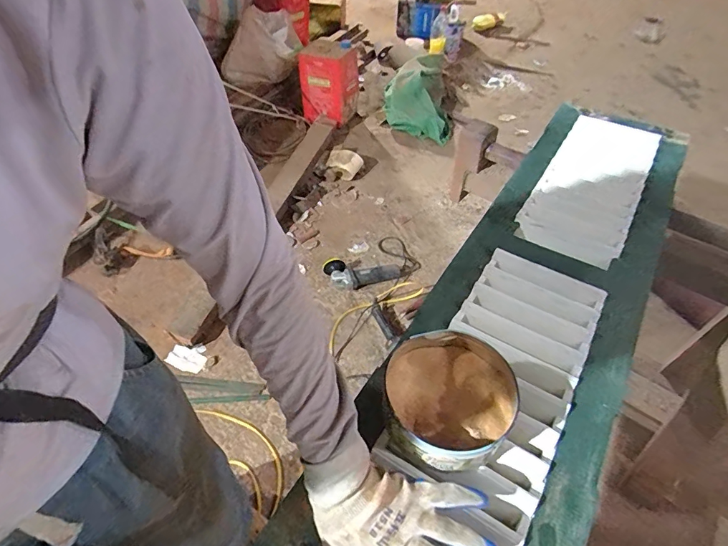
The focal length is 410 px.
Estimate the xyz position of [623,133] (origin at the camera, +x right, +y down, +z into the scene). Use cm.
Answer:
(61.9, -33.2, 98.2)

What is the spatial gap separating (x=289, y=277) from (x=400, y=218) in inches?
62.73

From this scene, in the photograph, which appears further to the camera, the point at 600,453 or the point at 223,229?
the point at 600,453

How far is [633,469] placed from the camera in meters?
1.163

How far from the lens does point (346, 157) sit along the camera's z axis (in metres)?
2.017

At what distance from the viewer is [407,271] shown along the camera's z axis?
1.657 m

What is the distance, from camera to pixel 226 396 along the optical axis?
1294mm

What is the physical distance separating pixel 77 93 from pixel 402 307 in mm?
1383

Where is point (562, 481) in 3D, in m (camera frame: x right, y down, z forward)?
(0.222, 0.234, 0.461)

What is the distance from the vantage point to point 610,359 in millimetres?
566

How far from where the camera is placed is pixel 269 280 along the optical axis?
0.336 meters

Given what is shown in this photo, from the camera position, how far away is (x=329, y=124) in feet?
7.238

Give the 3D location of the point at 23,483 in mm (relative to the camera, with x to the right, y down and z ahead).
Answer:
(-250, 154, 302)

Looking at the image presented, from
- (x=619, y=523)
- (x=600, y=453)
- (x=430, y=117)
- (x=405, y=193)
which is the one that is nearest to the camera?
(x=600, y=453)

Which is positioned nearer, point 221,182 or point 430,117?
point 221,182

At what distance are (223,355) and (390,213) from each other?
0.965 meters

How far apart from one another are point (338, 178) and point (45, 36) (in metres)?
1.942

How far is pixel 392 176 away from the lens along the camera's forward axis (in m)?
2.140

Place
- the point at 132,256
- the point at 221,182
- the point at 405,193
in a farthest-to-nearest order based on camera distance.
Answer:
the point at 405,193 → the point at 132,256 → the point at 221,182

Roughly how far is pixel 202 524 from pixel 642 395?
123.9cm

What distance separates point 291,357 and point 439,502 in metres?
0.205

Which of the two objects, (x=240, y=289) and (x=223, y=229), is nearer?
(x=223, y=229)

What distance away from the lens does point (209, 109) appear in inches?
9.21
